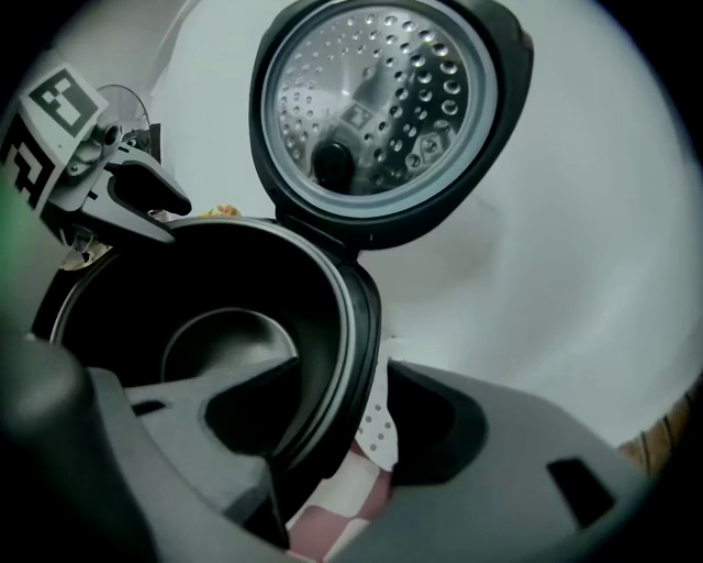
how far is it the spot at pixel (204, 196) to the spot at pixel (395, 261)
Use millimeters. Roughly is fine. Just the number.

818

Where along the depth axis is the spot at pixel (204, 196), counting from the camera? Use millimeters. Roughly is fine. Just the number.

546

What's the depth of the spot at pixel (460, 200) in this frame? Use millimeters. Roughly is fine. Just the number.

98

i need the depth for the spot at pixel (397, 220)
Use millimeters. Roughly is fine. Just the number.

131

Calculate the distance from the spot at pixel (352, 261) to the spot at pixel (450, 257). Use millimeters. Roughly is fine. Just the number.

170

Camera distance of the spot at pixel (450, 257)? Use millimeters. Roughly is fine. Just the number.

235

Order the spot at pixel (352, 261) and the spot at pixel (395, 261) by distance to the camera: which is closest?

spot at pixel (352, 261)

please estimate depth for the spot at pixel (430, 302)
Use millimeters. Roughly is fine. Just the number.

289

